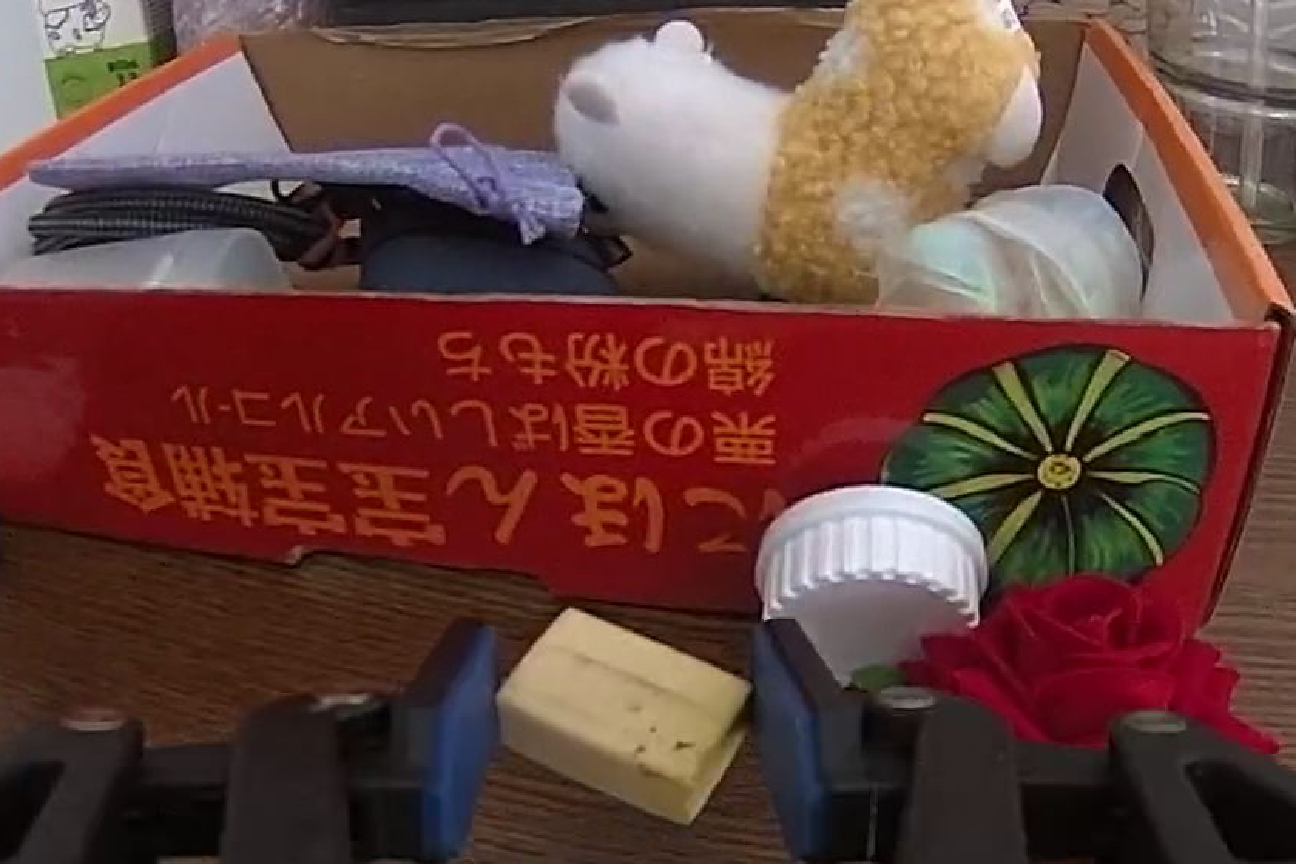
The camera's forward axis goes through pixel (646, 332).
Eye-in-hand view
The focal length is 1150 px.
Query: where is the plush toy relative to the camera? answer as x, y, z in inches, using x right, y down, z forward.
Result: [1.7, -1.9, 11.8]
